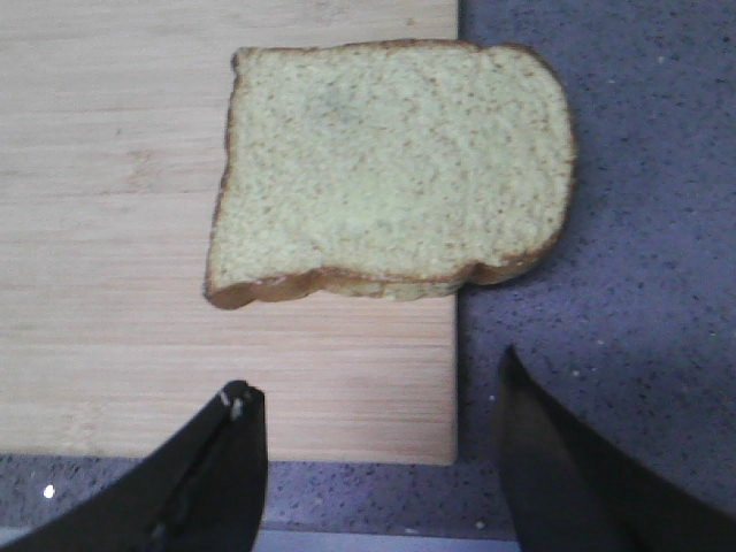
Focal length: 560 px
Assuming the axes x right, y forward, z up, what is the location of the bread in centimetres relative to the camera? Answer: [1.3, 22.4, 3.7]
